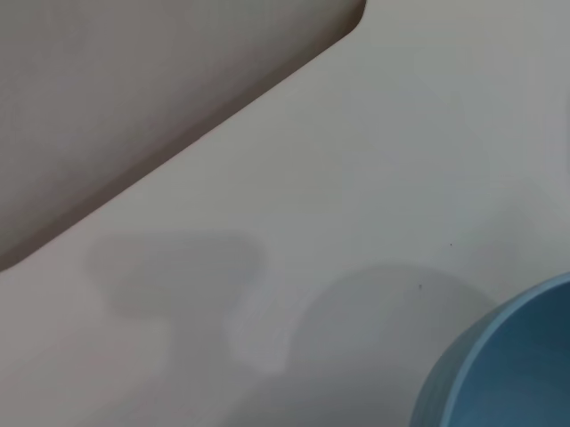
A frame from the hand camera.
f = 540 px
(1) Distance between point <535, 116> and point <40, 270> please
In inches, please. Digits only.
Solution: 14
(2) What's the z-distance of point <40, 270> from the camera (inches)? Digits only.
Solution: 14
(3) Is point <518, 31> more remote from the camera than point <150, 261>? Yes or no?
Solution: Yes
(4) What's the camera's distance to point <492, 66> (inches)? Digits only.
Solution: 17
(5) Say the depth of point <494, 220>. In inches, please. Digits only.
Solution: 15
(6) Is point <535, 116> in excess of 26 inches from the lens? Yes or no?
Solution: No
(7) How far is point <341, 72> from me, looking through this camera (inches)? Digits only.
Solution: 17
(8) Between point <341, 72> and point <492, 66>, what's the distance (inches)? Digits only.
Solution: 5
